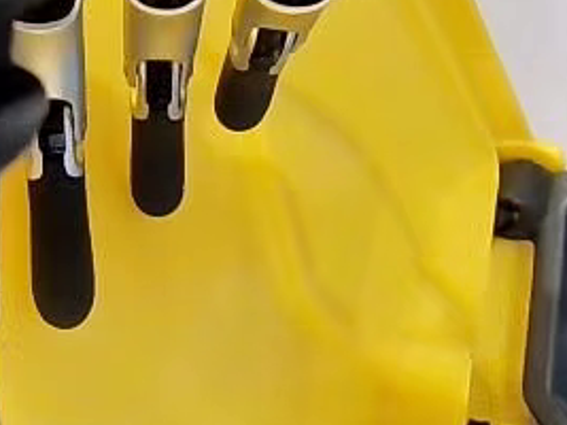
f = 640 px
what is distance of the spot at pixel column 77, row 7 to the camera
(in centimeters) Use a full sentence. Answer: Seen from the camera, the spot at pixel column 77, row 7 lies at a depth of 11.5 cm.
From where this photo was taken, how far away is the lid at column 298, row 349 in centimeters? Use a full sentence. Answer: By my estimate, the lid at column 298, row 349 is 22.7 cm from the camera.
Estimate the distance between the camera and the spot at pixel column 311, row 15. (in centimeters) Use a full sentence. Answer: The spot at pixel column 311, row 15 is at a depth of 13.2 cm.
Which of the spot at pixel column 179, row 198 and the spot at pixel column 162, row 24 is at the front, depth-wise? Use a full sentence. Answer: Looking at the spot at pixel column 179, row 198 and the spot at pixel column 162, row 24, what sits nearer the lens is the spot at pixel column 162, row 24.
